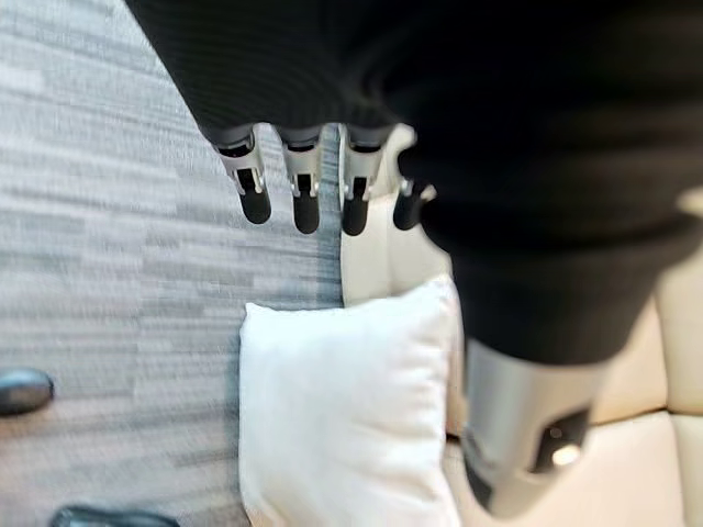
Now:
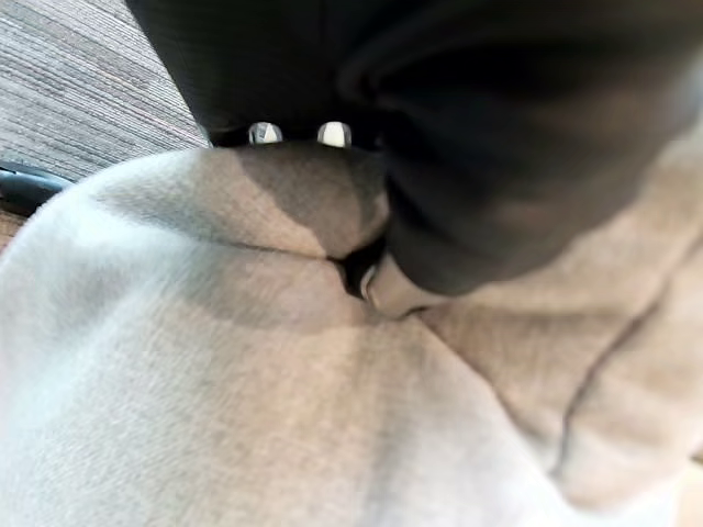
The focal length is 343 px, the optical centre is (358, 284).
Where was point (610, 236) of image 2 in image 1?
out of view
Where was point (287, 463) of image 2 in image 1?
out of view
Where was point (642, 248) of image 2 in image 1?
out of view
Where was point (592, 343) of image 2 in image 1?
out of view
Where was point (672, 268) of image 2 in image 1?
out of view
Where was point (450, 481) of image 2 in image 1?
out of view
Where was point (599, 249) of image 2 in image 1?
out of view
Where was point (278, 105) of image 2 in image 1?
on the gripper
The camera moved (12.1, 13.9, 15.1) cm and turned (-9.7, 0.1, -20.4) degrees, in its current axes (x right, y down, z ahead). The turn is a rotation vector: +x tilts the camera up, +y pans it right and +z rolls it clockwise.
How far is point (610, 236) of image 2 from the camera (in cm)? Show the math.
In image 1: out of view, so can't triangulate
Estimated depth ≈ 7.2 cm
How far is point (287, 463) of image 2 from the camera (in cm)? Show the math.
In image 1: out of view, so can't triangulate
Estimated depth ≈ 7.6 cm
